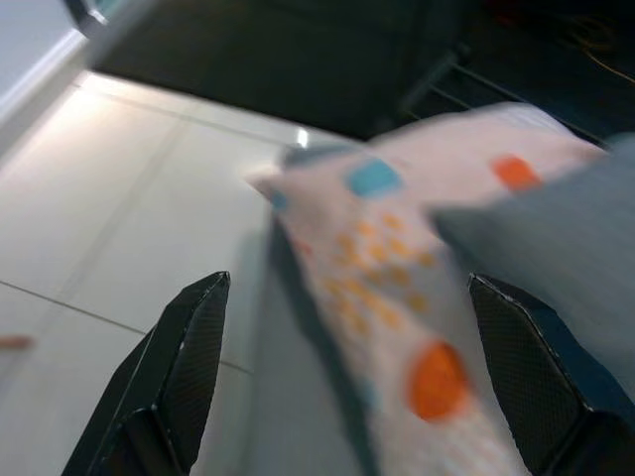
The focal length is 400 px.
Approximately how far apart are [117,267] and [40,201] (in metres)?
0.282

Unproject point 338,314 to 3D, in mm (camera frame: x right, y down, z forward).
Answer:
(19, 68, 324)

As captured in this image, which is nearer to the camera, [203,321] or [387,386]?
[203,321]

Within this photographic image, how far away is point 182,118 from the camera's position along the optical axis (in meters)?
1.105

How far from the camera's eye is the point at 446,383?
0.272 metres

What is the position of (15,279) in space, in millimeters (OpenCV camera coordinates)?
(-658, 107, 875)

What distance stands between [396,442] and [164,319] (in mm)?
240

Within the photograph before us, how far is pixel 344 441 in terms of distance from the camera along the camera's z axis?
1.106 ft

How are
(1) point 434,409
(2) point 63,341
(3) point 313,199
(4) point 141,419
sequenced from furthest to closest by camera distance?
(2) point 63,341, (3) point 313,199, (1) point 434,409, (4) point 141,419

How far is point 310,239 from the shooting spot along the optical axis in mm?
365

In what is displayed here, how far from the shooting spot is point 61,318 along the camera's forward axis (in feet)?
2.756

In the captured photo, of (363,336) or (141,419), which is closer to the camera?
(141,419)

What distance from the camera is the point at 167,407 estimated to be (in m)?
0.071

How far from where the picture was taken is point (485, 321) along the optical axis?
106 millimetres

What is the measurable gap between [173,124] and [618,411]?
1163mm

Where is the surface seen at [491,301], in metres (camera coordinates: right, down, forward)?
(0.045, 0.018, 0.102)

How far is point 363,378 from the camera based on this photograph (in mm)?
298

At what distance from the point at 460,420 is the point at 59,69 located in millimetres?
1298

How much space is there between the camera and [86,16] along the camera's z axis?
3.756 ft

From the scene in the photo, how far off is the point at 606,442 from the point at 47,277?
3.403 feet

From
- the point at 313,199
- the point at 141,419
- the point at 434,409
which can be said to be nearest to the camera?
the point at 141,419

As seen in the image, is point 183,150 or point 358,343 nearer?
point 358,343

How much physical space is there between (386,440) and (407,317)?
8.6 centimetres
